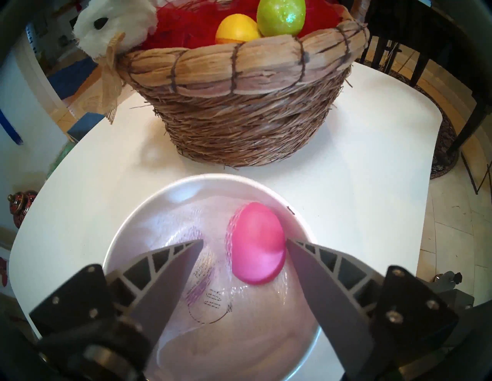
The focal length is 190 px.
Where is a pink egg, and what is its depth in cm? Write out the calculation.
Pixel: (257, 237)
Opposite edges: (257, 202), (259, 284)
Span in the image = √((259 − 257)² + (284 − 202)²) = 82 px
Actual span ≈ 5.1 cm
Depth = focal length × actual span / span in the image = 190 × 5.1 / 82 = 11.8 cm
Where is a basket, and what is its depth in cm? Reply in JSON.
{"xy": [236, 105], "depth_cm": 12.1}
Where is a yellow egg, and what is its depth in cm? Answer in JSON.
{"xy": [236, 28], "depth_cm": 12.0}
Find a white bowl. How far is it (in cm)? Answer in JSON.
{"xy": [134, 238], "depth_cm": 12.6}
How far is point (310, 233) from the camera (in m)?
0.110
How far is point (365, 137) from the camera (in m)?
0.219
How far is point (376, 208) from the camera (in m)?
0.172
